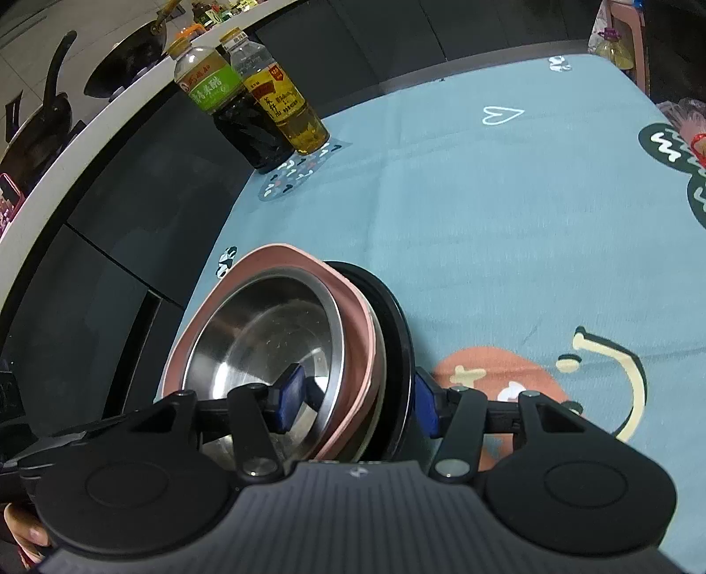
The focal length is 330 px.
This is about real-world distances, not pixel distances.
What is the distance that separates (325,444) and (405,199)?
0.24 metres

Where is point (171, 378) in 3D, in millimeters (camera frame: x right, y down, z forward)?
(-116, 53, 179)

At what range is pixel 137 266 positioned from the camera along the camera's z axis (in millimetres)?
444

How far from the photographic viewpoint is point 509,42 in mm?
1146

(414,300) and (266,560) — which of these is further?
(414,300)

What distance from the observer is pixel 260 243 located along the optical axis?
1.256ft

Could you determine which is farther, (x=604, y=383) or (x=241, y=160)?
(x=241, y=160)

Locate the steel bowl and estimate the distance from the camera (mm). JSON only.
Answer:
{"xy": [264, 335], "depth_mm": 193}

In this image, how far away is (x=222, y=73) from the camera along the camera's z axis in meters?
0.35

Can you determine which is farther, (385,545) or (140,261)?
(140,261)

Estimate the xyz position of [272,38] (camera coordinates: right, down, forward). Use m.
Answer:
(-0.257, -0.785, 0.761)

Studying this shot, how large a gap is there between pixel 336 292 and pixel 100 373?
0.45 metres

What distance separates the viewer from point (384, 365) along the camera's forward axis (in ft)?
0.42

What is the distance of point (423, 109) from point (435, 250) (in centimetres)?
24.0

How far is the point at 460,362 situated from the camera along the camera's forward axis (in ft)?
0.64

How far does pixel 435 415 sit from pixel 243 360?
137 millimetres

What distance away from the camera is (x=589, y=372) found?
0.15 metres

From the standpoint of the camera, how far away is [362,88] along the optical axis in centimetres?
132.4
